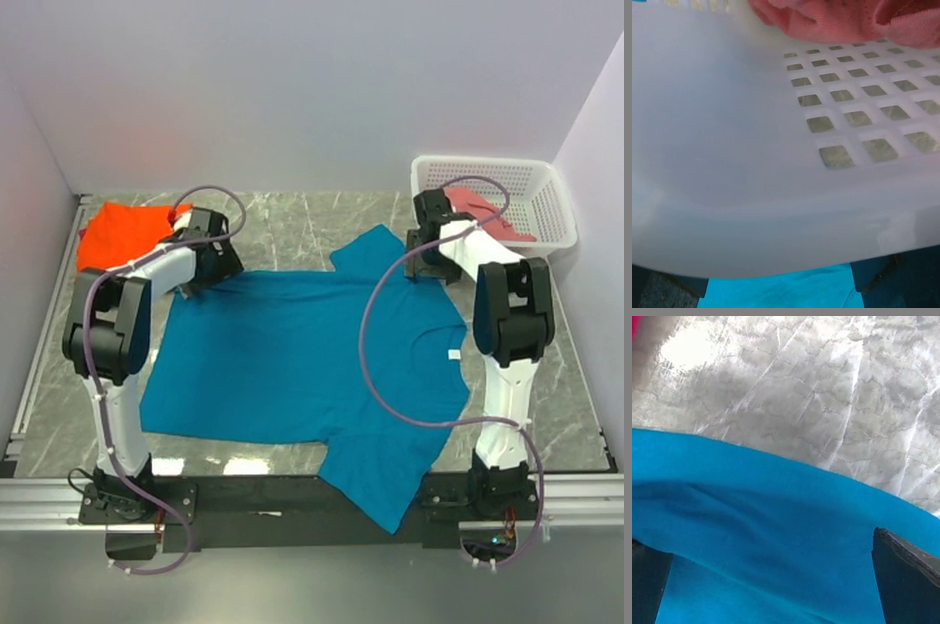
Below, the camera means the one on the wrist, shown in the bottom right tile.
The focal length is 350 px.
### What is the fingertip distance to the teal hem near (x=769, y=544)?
My estimate: 11 millimetres.

